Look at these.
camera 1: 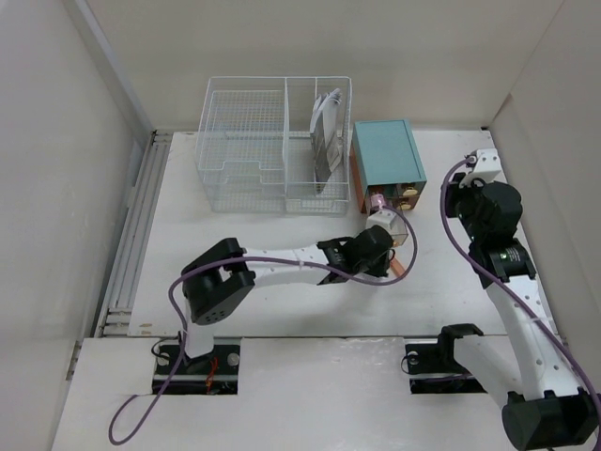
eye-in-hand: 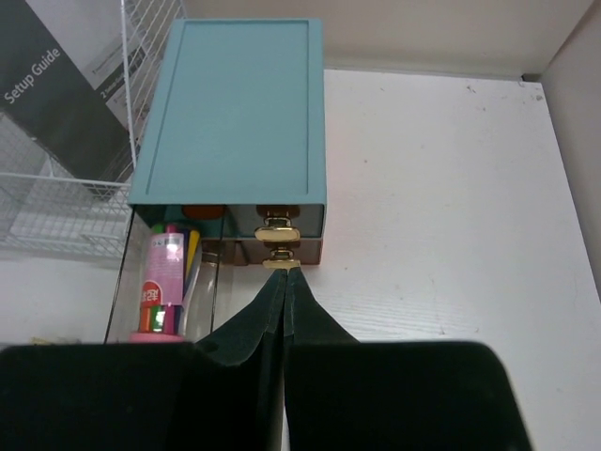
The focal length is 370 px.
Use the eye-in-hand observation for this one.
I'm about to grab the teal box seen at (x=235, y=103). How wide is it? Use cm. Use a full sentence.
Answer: The real-world width of the teal box seen at (x=235, y=103) is close to 16 centimeters.
